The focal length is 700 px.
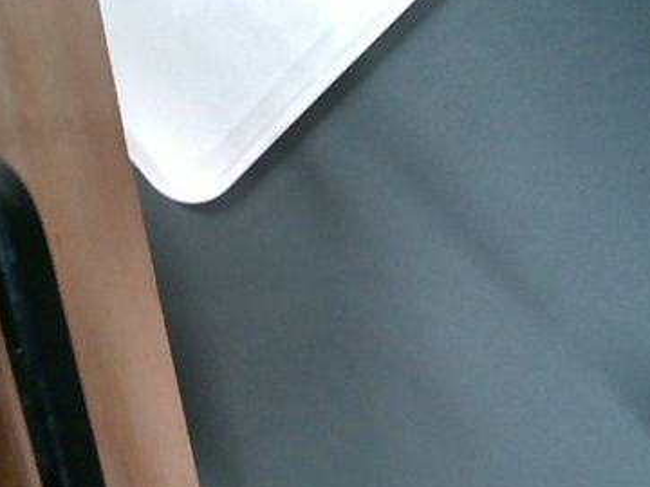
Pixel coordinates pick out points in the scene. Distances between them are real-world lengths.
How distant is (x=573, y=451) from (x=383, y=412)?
98 mm

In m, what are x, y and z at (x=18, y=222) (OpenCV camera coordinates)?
(-0.054, -0.004, 0.117)

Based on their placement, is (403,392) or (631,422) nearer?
(631,422)

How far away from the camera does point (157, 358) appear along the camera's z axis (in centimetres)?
22.5

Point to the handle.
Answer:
[42,386]

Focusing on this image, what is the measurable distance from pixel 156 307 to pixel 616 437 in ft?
0.827

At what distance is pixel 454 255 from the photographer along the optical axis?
0.364 meters

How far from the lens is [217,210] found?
0.395m

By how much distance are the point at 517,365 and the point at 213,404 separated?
0.588ft

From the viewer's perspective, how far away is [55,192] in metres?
0.181

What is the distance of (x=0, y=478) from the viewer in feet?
0.473

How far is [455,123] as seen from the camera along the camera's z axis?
1.154 feet

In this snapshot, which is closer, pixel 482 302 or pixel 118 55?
pixel 482 302

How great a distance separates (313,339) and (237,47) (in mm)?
164

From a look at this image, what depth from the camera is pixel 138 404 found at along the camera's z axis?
0.680 ft

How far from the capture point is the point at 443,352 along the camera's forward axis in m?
0.375

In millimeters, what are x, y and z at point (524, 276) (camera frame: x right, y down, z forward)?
(97, 17, 356)
